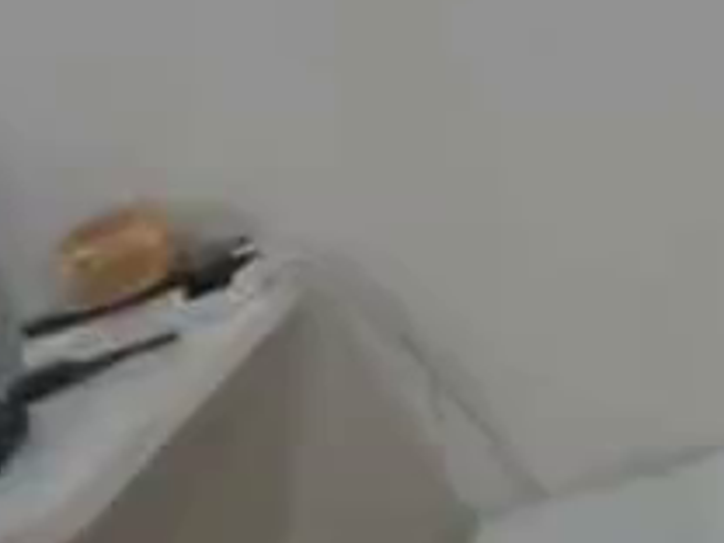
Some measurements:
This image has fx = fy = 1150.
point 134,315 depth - 0.719 metres
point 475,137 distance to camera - 0.713 metres
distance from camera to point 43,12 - 0.774 metres
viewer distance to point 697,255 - 0.692 metres
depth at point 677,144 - 0.679 metres
